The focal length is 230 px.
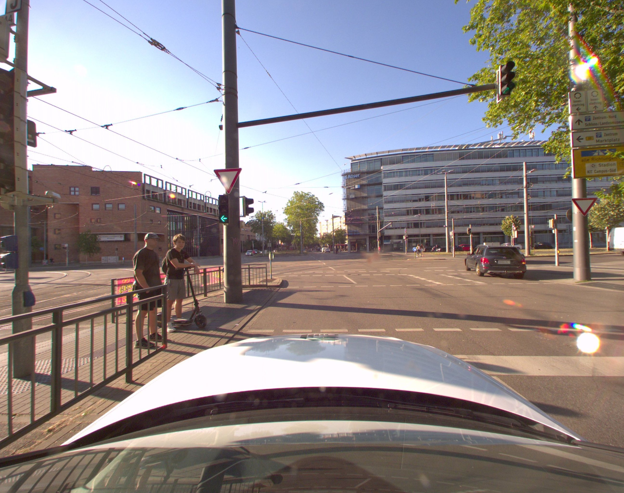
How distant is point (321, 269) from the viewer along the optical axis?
17.7 m

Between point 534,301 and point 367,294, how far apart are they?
4.51 m

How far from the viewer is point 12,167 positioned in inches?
106

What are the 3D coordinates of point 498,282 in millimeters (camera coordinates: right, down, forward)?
(7535, 1543, 9646)

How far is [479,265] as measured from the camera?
1195cm

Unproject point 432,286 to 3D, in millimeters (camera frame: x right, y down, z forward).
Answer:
(4521, 1592, 9079)

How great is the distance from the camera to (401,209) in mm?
58640

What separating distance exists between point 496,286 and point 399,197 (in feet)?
176

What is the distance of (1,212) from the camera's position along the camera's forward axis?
48746mm

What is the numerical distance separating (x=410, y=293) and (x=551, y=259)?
21.4 m

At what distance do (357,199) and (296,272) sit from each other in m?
51.0

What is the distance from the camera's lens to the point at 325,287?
30.3 ft

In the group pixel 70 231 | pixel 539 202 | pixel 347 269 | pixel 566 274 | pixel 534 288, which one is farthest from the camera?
pixel 539 202

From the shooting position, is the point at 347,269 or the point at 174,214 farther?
the point at 174,214

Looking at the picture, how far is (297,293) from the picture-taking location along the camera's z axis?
26.7 ft

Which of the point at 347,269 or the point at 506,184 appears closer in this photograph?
the point at 347,269

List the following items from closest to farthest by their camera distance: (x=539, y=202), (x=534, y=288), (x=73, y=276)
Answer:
(x=534, y=288) → (x=73, y=276) → (x=539, y=202)

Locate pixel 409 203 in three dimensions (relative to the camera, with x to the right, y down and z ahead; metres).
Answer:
(23.35, -10.19, 58.30)

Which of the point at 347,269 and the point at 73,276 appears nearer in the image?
the point at 347,269

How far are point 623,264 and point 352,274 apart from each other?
16778 mm

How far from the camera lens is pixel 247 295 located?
795 cm

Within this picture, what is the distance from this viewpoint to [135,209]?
52.5 meters

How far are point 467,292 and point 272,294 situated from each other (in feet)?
21.6
